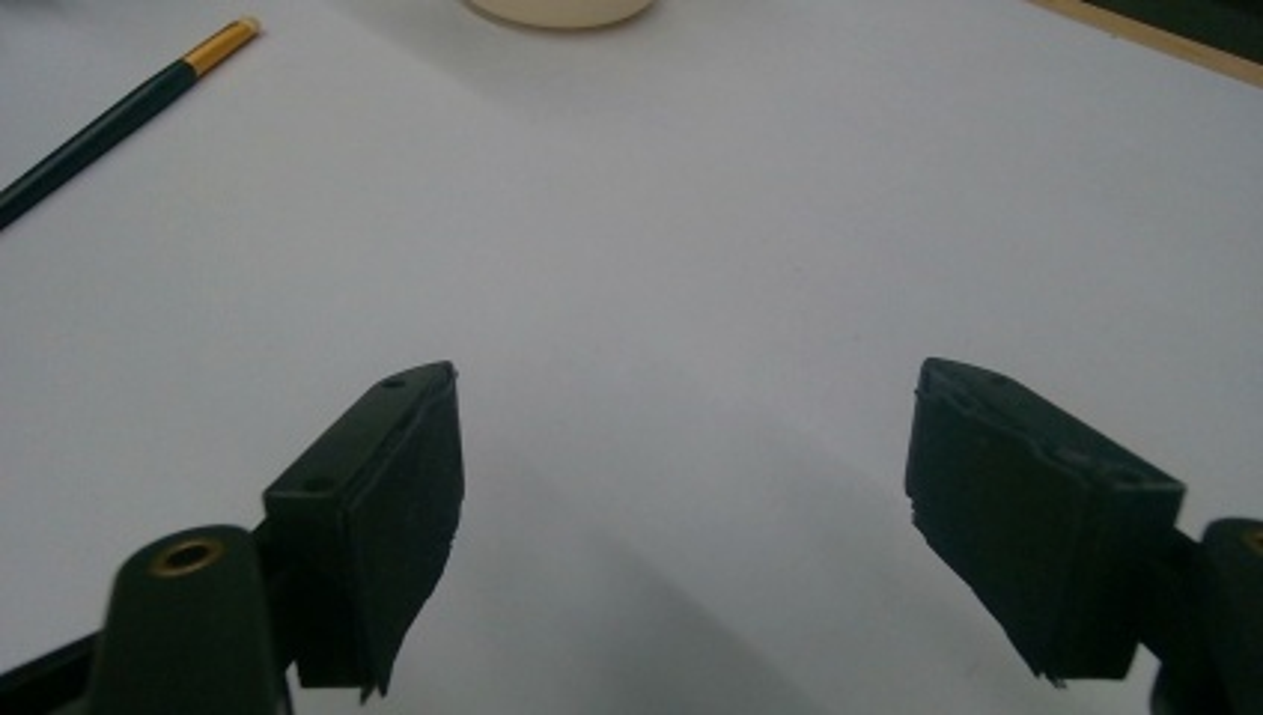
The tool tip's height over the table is 46 millimeters.
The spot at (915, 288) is 0 millimeters above the table.
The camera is 137 millimeters above the table.
